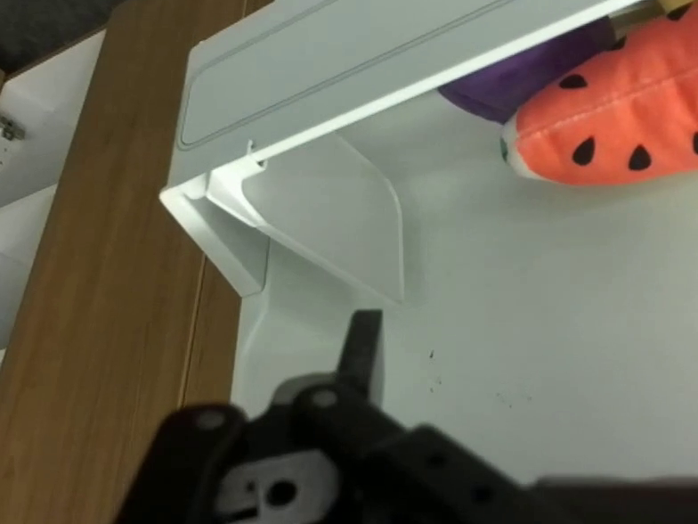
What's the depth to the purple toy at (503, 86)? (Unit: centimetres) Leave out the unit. 25.1
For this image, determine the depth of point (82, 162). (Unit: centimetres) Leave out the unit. 118.0
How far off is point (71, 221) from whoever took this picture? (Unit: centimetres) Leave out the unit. 109.3
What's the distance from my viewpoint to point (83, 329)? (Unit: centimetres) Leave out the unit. 92.2
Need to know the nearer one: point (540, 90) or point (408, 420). point (540, 90)
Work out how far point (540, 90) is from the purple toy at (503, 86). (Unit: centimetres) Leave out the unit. 1.5
